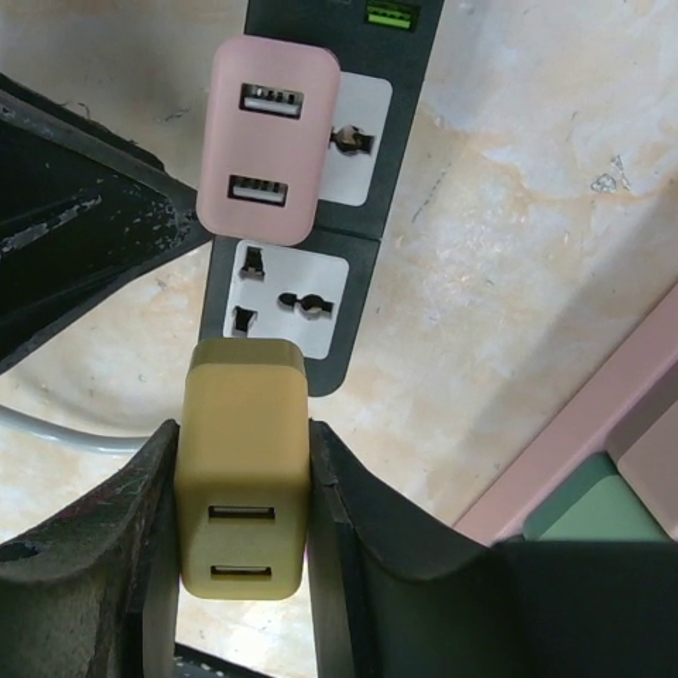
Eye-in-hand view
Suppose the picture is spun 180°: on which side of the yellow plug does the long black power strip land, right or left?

left

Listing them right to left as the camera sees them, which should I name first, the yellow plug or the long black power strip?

the long black power strip

